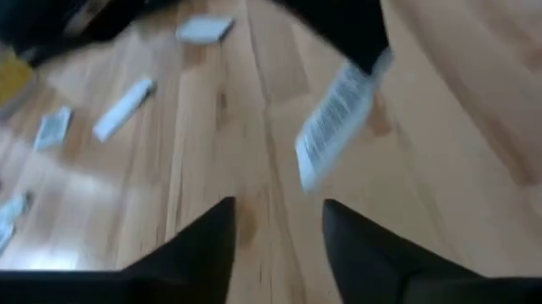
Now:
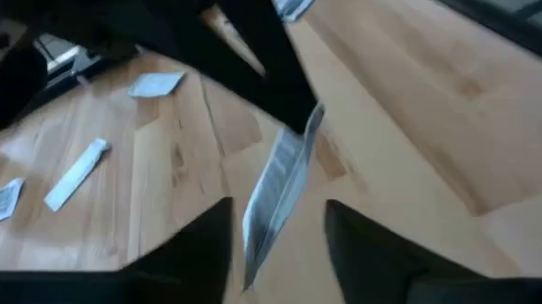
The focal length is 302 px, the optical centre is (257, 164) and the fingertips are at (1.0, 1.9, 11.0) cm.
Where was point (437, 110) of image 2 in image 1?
[497, 78]
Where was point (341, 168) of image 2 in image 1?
[387, 125]
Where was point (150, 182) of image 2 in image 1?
[194, 122]
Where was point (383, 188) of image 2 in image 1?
[427, 149]
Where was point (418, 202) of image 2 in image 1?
[461, 166]
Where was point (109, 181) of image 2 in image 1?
[154, 118]
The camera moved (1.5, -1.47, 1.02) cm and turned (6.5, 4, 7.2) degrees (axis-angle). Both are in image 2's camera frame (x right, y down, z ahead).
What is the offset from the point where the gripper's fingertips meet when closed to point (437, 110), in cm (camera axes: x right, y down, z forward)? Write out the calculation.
Same point in image 1: (497, 78)
Lens distortion: small
Corrected for the turn = (497, 78) rotated by (-6.5, -4, -7.2) degrees = (449, 92)
Shift in y = 92 - 110 = -18 px
Pixels from centre = 92 - 164 = -72 px
Depth = (focal length × move down - pixels from centre × move ahead) / shift = (302 × (-1.47) - (-72) × 1.02) / (-18) = (-443.94 - (-73.44)) / (-18) = -370.5 / (-18) = 20.6 cm
Right of the camera ≈ 12.5 cm
Down from the camera ≈ -3.7 cm
Offset = (right, down, depth) - fingertips = (12.5, -3.7, 20.6) - (1.0, 1.9, 11.0) = (11.5, -5.6, 9.6) cm
If I closed now, would that point be between the fingertips? no
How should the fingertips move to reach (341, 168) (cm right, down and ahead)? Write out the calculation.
Same point in image 1: (387, 125)
Lens distortion: small
Corrected for the turn = (387, 125) rotated by (-6.5, -4, -7.2) degrees = (358, 146)
Shift in y = 146 - 168 = -22 px
Pixels from centre = 146 - 164 = -18 px
Depth = (focal length × move down - pixels from centre × move ahead) / shift = (302 × (-1.47) - (-18) × 1.02) / (-22) = (-443.94 - (-18.36)) / (-22) = -425.58 / (-22) = 19.3 cm
Right of the camera = (x - centre x) × depth / focal length = (341 - 257) × 19.3 / 302 = 5.4 cm
Down from the camera = (y - centre y) × depth / focal length = (168 - 164) × 19.3 / 302 = 0.3 cm
Offset = (right, down, depth) - fingertips = (5.4, 0.3, 19.3) - (1.0, 1.9, 11.0) = (4.4, -1.6, 8.3) cm
If I closed now, would that point be between the fingertips? no
